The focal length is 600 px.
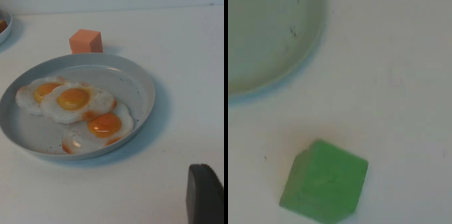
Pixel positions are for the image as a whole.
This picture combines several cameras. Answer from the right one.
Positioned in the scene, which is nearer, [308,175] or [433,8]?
[308,175]

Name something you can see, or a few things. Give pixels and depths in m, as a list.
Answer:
- green block (322, 181): 0.324 m

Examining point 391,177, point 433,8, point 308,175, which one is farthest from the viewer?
point 433,8

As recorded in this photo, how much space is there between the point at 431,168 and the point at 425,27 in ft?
0.381

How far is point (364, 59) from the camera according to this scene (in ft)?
1.378

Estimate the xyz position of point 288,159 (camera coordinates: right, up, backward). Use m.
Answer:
(-0.031, -0.028, -0.363)

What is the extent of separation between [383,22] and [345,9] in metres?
0.032

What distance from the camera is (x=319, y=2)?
16.35 inches

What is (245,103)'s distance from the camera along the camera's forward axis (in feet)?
1.197

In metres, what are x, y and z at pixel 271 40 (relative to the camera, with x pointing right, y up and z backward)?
(-0.045, 0.046, -0.387)

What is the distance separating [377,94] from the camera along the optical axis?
0.413 m

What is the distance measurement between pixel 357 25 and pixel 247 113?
11.5 cm

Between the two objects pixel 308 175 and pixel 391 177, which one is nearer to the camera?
pixel 308 175

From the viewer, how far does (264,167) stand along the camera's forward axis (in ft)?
1.161

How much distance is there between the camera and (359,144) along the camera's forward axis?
390mm

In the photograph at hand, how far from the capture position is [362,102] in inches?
15.93

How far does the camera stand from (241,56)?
374mm

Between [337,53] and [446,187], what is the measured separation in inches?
4.58
